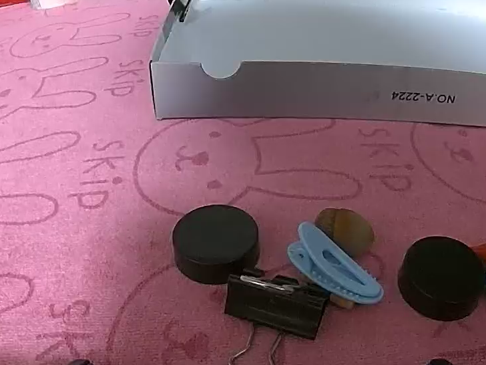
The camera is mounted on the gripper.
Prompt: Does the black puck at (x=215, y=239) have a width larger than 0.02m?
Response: yes

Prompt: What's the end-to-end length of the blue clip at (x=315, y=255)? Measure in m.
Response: 0.034m

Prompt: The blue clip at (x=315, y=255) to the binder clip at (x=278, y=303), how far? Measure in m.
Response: 0.025m

